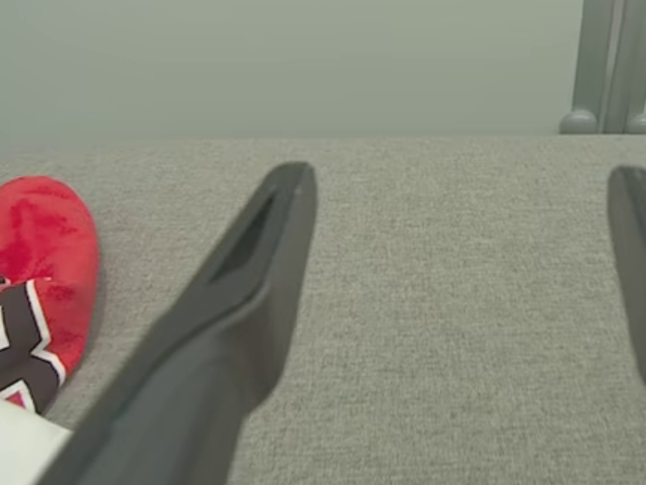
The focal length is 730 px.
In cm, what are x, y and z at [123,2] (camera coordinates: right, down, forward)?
(-18.6, -22.7, 69.5)

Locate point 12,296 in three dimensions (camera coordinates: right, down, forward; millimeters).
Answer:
(-110, 18, 287)

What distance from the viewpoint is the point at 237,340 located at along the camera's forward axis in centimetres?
8.1

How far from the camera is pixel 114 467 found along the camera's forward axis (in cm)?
6.7

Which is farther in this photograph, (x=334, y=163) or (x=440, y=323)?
(x=334, y=163)

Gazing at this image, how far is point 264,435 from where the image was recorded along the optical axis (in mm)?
259

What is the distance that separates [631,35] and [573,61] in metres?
0.062

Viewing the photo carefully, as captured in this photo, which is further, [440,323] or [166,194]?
[166,194]

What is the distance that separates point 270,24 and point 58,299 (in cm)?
46.6

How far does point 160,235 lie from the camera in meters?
0.361

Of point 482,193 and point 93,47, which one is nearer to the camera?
point 482,193

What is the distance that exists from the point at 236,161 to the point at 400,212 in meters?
0.109

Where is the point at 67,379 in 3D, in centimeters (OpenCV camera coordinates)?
(-9.1, 4.9, 29.0)

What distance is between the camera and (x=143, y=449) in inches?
2.73

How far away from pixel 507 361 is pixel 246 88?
1.721 ft

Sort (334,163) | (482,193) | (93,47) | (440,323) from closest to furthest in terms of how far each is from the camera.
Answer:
(440,323) → (482,193) → (334,163) → (93,47)

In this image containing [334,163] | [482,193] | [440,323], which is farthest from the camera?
[334,163]

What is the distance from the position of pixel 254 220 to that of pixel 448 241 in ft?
0.806

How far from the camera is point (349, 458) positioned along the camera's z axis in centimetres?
24.7

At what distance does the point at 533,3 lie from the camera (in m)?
0.652

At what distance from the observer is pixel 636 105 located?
699 mm

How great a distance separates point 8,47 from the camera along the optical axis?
73.3 centimetres

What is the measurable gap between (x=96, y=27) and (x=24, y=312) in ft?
1.634
